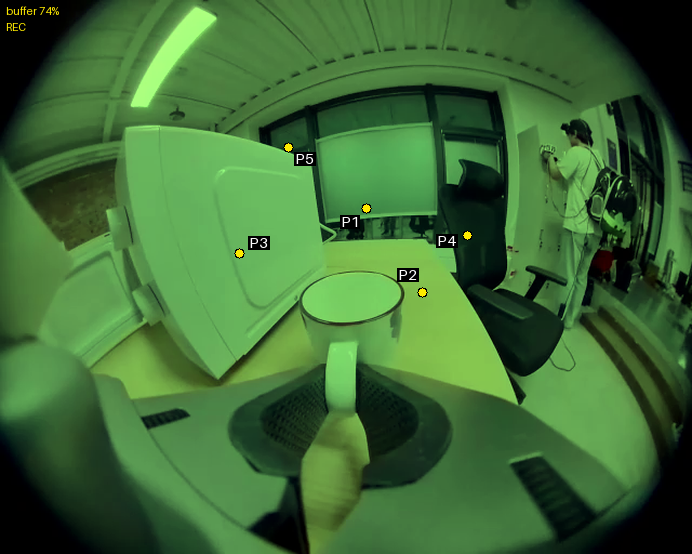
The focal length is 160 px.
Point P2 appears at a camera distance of 1.1 feet.
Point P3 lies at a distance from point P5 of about 10.4 feet.
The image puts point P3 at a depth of 0.6 feet.
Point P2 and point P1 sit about 7.7 feet from each other.
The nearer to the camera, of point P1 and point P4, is point P4.
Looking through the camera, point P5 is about 7.3 feet away.
